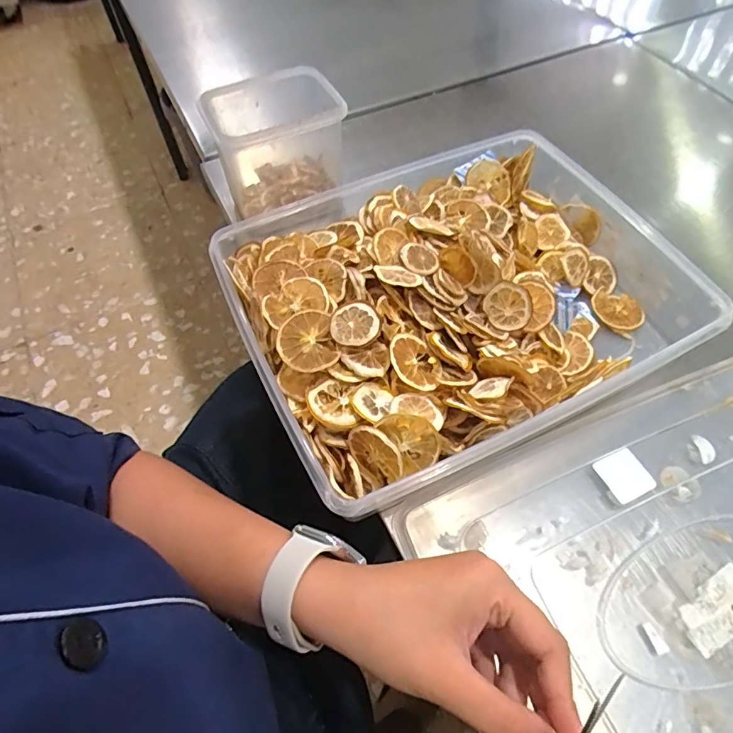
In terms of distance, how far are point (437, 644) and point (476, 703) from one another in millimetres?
28

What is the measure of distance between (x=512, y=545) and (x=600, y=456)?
0.103 meters

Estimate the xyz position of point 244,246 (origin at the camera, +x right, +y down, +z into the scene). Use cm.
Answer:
(-11.2, -11.0, 44.9)

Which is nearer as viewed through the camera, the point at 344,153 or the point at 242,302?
the point at 242,302

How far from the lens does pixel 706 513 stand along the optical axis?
0.359 metres

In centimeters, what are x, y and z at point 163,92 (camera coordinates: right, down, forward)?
(-54.4, -73.2, 131.0)

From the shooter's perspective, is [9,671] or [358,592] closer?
[9,671]

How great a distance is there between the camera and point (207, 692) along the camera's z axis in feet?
0.759

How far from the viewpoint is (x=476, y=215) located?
18.21 inches

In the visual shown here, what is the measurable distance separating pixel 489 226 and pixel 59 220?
1.584 metres

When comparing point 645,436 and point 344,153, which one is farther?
point 344,153

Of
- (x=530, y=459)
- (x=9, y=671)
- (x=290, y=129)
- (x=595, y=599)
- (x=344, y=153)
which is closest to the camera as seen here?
(x=9, y=671)

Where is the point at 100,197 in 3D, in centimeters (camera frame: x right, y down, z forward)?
(-88.2, -56.0, 162.5)

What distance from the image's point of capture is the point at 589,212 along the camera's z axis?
0.480 metres

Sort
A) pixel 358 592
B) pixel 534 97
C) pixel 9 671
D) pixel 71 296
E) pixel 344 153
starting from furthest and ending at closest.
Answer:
pixel 71 296
pixel 534 97
pixel 344 153
pixel 358 592
pixel 9 671

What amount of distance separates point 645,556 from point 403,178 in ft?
1.274

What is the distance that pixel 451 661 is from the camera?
228mm

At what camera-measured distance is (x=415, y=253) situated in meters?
0.409

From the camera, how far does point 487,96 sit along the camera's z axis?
66.0 cm

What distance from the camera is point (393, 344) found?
1.177 feet

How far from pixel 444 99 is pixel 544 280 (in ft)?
1.258

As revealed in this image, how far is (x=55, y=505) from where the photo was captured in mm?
234

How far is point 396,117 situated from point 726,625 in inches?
24.45
